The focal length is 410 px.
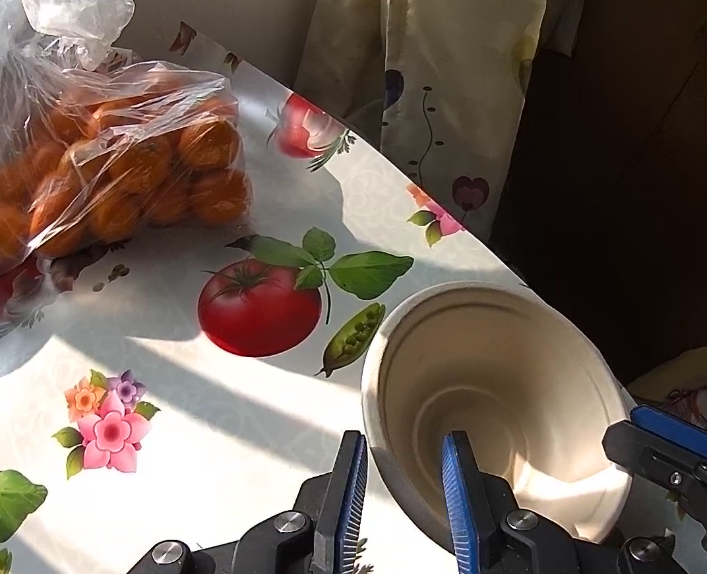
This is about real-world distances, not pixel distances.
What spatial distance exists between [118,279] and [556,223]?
2.780 feet

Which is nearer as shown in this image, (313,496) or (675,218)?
(313,496)

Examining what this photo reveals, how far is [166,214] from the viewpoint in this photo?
0.764ft

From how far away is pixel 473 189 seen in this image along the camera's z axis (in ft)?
1.431

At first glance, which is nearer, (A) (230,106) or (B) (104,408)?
(B) (104,408)

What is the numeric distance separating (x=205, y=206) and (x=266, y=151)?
0.287ft

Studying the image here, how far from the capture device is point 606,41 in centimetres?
56.9

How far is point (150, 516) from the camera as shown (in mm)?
138

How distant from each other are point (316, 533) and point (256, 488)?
99mm

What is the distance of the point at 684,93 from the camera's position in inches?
19.49

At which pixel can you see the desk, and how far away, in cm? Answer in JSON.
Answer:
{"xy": [153, 373], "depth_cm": 18.2}

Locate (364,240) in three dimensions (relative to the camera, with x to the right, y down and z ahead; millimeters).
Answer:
(7, -30, 262)

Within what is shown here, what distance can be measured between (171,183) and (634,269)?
2.776 ft

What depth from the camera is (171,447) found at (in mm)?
161

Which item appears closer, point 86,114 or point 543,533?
point 543,533

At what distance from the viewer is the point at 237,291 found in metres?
0.222

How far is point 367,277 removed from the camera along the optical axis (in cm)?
24.4

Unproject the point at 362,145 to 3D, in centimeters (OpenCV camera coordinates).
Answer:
(0.5, -10.2, 28.1)
